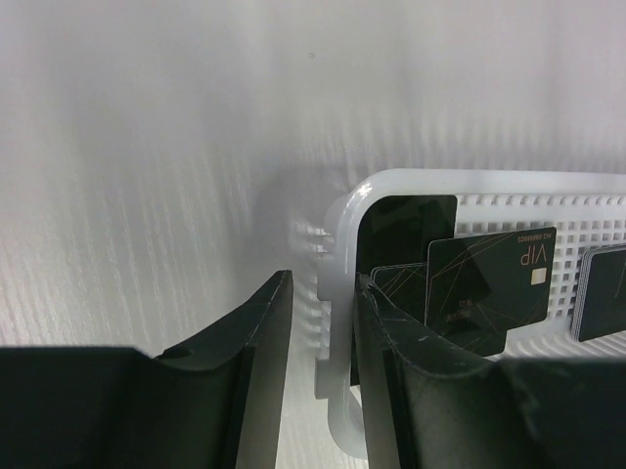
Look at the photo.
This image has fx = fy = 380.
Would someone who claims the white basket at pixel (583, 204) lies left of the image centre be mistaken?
yes
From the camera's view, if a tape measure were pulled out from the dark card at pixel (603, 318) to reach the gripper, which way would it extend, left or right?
left
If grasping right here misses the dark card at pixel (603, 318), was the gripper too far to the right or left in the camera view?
left
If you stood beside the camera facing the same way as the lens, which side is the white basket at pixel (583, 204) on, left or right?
right
